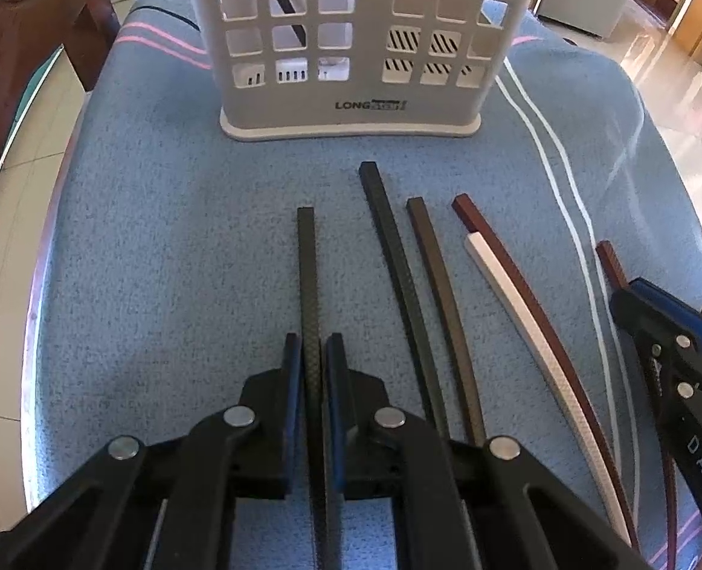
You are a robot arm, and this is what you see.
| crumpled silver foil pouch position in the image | crumpled silver foil pouch not found |
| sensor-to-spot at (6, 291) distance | 50.3 centimetres |
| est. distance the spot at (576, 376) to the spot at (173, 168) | 19.7 centimetres |
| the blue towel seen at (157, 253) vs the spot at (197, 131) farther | the spot at (197, 131) |
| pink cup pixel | not in frame |
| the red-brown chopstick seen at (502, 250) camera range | 14.9 centimetres |
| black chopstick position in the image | (306, 264) |
